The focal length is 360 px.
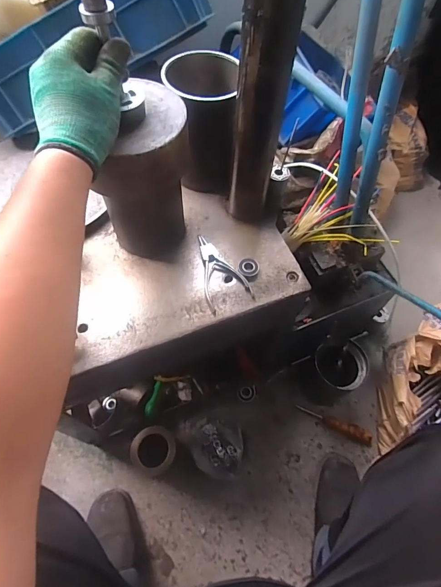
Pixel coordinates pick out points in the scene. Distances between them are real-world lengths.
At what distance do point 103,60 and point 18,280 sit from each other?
0.780ft

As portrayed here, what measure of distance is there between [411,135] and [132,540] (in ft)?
4.523

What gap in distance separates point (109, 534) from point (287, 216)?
2.370 feet

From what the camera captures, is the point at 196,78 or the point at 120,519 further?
the point at 120,519

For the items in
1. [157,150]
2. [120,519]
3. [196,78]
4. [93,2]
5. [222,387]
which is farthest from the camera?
[222,387]

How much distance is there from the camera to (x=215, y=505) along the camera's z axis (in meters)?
0.809

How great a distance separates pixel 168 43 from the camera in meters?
0.603

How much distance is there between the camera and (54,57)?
0.315m

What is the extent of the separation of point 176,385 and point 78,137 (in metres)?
0.704

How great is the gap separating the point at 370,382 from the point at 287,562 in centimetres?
44.1

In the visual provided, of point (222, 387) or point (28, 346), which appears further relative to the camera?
point (222, 387)

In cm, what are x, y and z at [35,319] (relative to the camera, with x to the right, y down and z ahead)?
(-12.1, 1.7, 24.1)

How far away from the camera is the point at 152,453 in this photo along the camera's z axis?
2.400 feet

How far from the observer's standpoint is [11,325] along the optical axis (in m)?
0.231

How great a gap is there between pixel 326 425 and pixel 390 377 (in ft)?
0.635

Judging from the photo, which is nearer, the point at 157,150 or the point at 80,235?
the point at 80,235

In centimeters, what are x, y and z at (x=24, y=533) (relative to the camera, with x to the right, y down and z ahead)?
(-11.1, 13.6, 21.6)

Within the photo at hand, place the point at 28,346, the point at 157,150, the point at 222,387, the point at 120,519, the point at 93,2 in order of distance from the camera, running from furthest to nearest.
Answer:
the point at 222,387
the point at 120,519
the point at 157,150
the point at 93,2
the point at 28,346

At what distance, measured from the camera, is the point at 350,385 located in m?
0.796

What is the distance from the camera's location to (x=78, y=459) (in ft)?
2.744

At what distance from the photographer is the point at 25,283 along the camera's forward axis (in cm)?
24.8

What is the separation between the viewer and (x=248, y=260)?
56.8 cm

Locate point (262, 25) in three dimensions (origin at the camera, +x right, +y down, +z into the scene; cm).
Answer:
(4.4, -27.8, 35.3)
